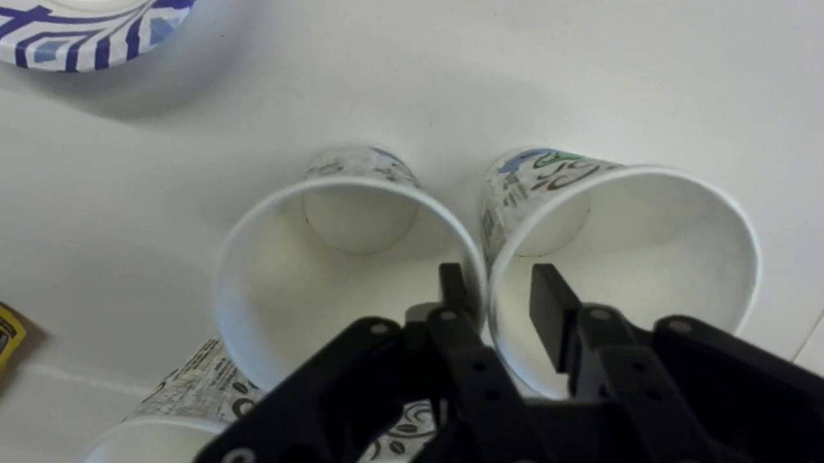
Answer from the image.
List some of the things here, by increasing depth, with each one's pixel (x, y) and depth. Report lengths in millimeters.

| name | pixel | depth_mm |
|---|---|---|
| white paper cup | [196, 402] | 182 |
| blue white paper bowl | [53, 35] | 201 |
| yellow packet | [12, 332] | 275 |

